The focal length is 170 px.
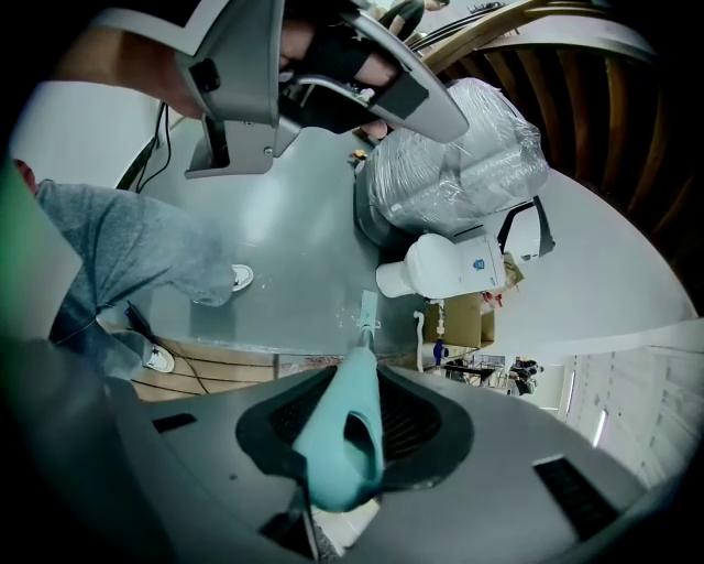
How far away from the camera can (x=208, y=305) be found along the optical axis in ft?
2.238

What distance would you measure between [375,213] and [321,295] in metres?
0.690

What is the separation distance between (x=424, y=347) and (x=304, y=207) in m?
1.630

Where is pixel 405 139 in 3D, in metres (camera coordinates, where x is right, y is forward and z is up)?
(0.348, 0.884, 0.958)

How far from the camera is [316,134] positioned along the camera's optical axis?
48.59 inches

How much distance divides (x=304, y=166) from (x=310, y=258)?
754mm

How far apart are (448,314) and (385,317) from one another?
660mm

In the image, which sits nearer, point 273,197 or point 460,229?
point 273,197

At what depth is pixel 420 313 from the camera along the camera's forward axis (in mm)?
1555

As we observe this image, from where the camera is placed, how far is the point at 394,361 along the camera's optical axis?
133.2cm

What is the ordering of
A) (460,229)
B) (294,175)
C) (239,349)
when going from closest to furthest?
1. (239,349)
2. (294,175)
3. (460,229)

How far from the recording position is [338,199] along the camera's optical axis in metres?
1.250

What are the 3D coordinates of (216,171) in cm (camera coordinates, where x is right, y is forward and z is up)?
(-10.6, 9.2, 8.6)

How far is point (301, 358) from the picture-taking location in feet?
2.986

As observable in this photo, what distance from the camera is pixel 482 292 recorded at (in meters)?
1.361

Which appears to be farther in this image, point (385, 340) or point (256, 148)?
point (385, 340)

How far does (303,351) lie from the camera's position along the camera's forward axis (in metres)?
0.927

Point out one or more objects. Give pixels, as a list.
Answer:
- flat mop [350,435]
